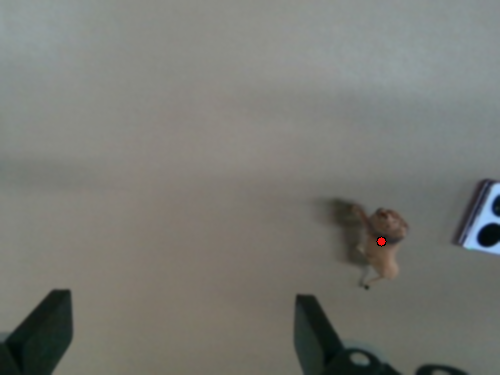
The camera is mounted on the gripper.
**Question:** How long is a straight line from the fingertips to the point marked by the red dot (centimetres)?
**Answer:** 29.4cm

